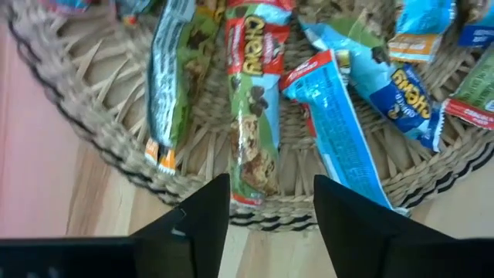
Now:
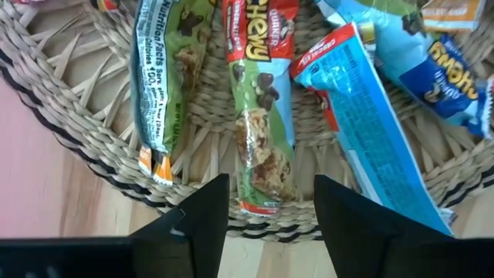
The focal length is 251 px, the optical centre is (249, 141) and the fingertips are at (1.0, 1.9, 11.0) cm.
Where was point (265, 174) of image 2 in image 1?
[253, 169]
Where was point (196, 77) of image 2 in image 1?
[200, 85]
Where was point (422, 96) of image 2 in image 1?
[386, 113]
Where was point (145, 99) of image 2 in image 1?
[156, 101]
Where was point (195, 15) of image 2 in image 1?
[202, 33]
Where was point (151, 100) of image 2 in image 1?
[161, 102]
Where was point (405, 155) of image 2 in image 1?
[367, 161]
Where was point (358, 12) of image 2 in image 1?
[337, 41]
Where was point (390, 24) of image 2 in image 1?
[362, 53]
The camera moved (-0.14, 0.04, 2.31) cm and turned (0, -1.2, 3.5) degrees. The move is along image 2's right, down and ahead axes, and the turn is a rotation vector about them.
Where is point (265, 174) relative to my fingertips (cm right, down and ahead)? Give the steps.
Match in image 1: (253, 169)
Lens distortion: small
Without the rotation = (253, 169) rotated by (0, 1.2, -3.5) degrees = (260, 169)
Parallax in x = 260 - 265 = -5 px, too small to triangulate
Estimated depth ~ 12.0 cm
Right of the camera = (x - centre x) * depth / focal length = (265 - 249) * 12.0 / 251 = 0.8 cm
Down from the camera = (y - centre y) * depth / focal length = (174 - 141) * 12.0 / 251 = 1.6 cm
From the fingertips = (right, down, depth) - fingertips = (0.8, 1.6, 12.0) - (1.0, 1.9, 11.0) = (-0.2, -0.3, 1.0) cm
Between the fingers? maybe
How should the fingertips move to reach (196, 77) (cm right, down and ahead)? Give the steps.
Match in image 1: (200, 85)
Lens distortion: small
Without the rotation = (200, 85) rotated by (0, 1.2, -3.5) degrees = (202, 88)
Parallax in y = 88 - 77 = 11 px
Pixels from centre = 88 - 141 = -53 px
Depth = (focal length * move down - pixels from centre * move ahead) / parallax = (251 * 0.04 - (-53) * 2.31) / 11 = (10.04 - (-122.43)) / 11 = 132.47 / 11 = 12.0 cm
Right of the camera = (x - centre x) * depth / focal length = (196 - 249) * 12.0 / 251 = -2.5 cm
Down from the camera = (y - centre y) * depth / focal length = (77 - 141) * 12.0 / 251 = -3.1 cm
From the fingertips = (right, down, depth) - fingertips = (-2.5, -3.1, 12.0) - (1.0, 1.9, 11.0) = (-3.5, -5.0, 1.0) cm
Between the fingers? no
